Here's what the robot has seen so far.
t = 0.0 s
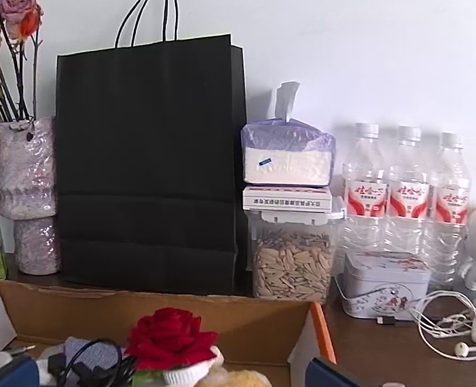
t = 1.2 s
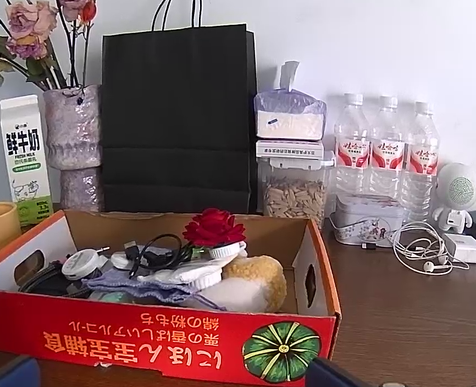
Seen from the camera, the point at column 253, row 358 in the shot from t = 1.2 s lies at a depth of 29.2 cm.
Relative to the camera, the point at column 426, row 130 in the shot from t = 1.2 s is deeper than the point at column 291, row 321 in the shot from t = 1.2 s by 36.8 cm.
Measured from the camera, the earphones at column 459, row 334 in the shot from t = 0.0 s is 40.5 cm away.
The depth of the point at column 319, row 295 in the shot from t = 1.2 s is 34.0 cm.
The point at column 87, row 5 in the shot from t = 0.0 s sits 58.4 cm from the camera.
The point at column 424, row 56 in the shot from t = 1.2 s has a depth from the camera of 64.8 cm.
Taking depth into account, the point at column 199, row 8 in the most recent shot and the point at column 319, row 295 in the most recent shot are 56.7 cm apart.
